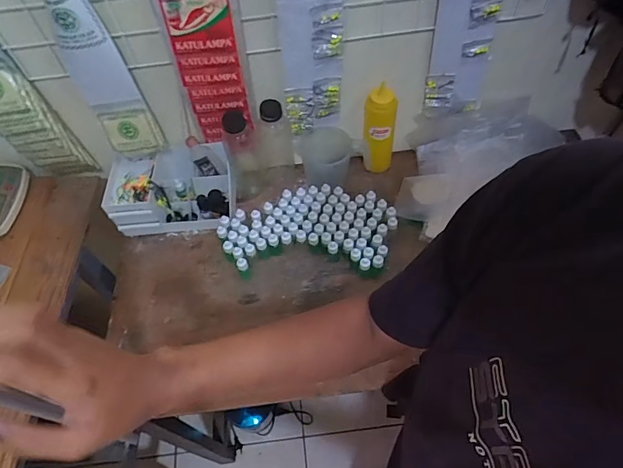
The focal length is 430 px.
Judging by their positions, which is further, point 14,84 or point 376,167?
point 376,167

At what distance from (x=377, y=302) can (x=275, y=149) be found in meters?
0.554

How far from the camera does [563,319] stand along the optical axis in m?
0.239

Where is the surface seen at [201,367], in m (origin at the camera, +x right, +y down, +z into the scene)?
(-0.092, 0.112, 0.363)

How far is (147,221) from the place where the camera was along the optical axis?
833 mm

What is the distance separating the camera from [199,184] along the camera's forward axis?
88.8 cm

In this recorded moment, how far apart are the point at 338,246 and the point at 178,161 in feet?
1.208

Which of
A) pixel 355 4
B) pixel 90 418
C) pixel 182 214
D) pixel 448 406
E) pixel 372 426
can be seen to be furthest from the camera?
pixel 372 426

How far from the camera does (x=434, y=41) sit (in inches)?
28.51

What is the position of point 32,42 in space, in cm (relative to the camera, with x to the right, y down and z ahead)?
(-42.0, -28.8, 65.3)

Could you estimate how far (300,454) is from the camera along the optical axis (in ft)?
4.239

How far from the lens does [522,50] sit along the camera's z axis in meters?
0.748

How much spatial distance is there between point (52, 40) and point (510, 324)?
2.396 feet

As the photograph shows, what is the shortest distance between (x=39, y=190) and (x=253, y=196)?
0.422 m

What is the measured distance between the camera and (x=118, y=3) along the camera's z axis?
2.044 feet

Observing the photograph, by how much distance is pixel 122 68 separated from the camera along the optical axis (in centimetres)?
68.6

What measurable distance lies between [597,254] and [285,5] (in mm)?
569

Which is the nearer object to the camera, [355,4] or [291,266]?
[355,4]

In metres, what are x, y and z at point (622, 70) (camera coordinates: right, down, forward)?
(0.474, -0.249, 0.662)

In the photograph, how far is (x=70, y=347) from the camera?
0.287 metres

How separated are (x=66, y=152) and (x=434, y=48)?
68.1 centimetres

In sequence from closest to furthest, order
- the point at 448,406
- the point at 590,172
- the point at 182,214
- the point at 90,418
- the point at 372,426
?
the point at 590,172 < the point at 90,418 < the point at 448,406 < the point at 182,214 < the point at 372,426
